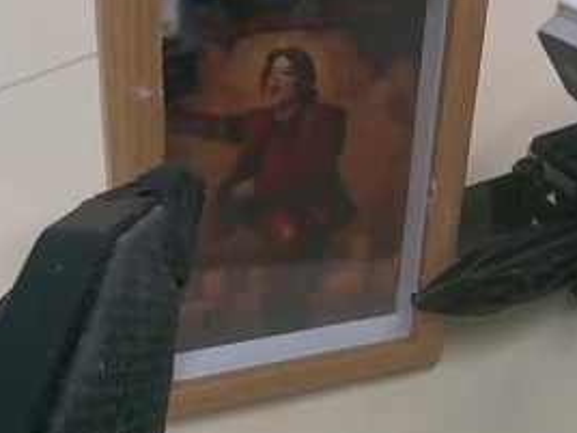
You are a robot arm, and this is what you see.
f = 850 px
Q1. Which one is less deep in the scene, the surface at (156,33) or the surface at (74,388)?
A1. The surface at (74,388).

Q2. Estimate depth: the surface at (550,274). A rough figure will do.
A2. 299 mm.

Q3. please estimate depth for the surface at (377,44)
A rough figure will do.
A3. 244 mm.

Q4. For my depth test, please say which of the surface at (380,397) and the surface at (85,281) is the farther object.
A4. The surface at (380,397).

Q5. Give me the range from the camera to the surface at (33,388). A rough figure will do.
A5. 65 mm.

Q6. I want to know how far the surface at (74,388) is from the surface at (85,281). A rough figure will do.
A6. 10 mm.

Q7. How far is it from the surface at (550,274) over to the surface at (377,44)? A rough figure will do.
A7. 112 mm.

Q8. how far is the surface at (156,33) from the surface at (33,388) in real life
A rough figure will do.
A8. 166 mm.

